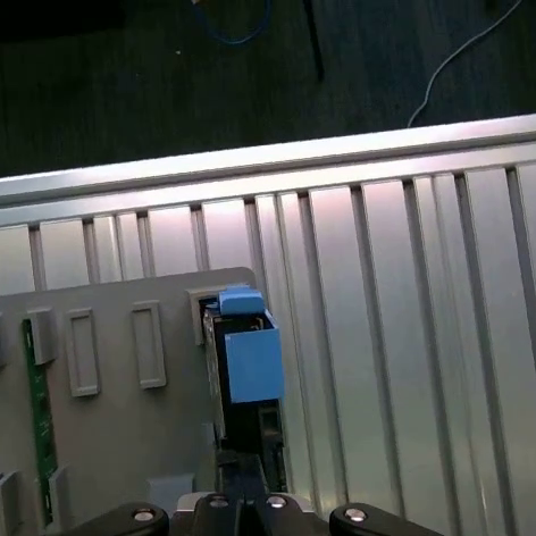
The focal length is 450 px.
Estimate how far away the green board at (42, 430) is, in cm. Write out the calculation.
Actual size ≈ 12.7 cm
Endpoints: (32, 329), (53, 522)
Size in pixels = √((53 - 32)² + (522 - 329)²) = 194 px
Depth = focal length · actual size / size in pixels = 450 · 12.7 / 194 = 29.5 cm
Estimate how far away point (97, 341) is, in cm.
31.4
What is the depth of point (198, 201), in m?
0.329
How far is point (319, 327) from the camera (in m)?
0.328
